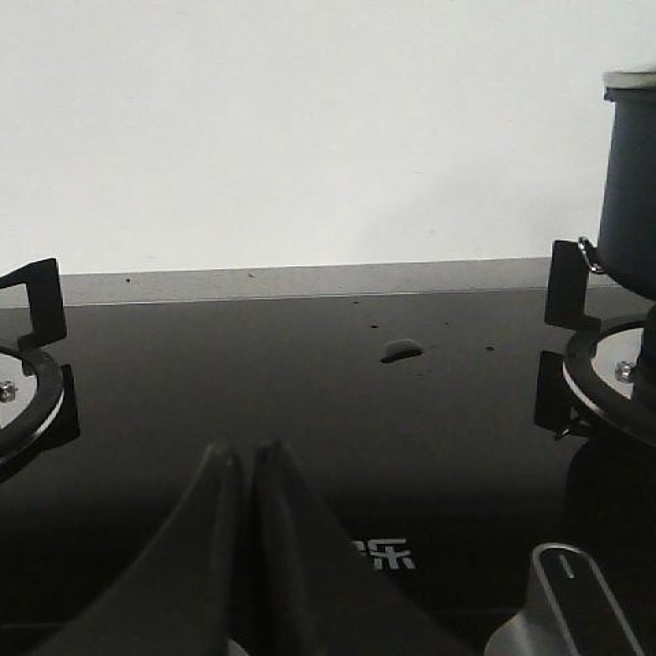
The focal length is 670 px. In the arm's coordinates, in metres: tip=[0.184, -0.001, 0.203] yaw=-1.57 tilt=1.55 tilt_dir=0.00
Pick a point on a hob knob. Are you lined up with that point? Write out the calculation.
Hob knob: at (577, 602)
Where the gripper would land, going straight down: below the image
Error right in the image: about 0.075 m
Error up in the image: about 0.025 m
Image right, in the arm's axes = (cos(yaw), sin(yaw)) = (cos(-1.57), sin(-1.57)) = (0.001, -1.000)
Image up, in the arm's axes = (-sin(yaw), cos(yaw)) = (1.000, 0.001)
Move = error right * image right + error up * image up = 0.075 * (0.001, -1.000) + 0.025 * (1.000, 0.001) = (0.025, -0.075) m
New position = tip + move = (0.184, -0.001) + (0.025, -0.075) = (0.209, -0.076) m
Length of the move = sqrt(0.025^2 + (-0.075)^2) = 0.079 m
Lined up (within 0.02 m)? 0.079 >= 0.02, so no
